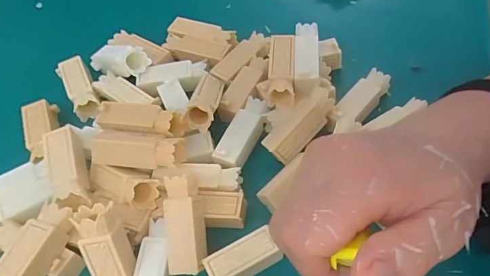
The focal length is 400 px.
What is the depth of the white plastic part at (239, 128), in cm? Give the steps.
Edges: (262, 100), (223, 167)
Physical size ≈ 6.0 cm
Apparent size = sqrt((262 - 223)^2 + (167 - 100)^2) = 78 px
Depth = focal length * physical size / apparent size = 400 * 6.0 / 78 = 30.8 cm
